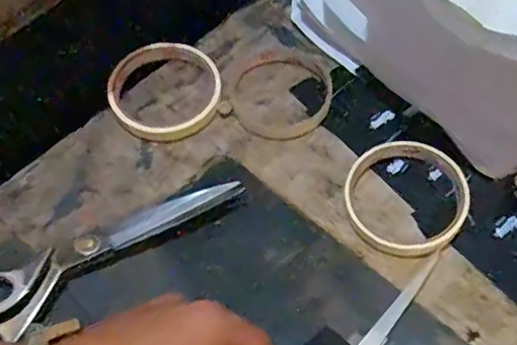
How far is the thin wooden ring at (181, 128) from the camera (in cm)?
45.5
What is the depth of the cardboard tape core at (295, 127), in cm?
46.1
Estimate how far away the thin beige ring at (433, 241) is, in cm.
40.6
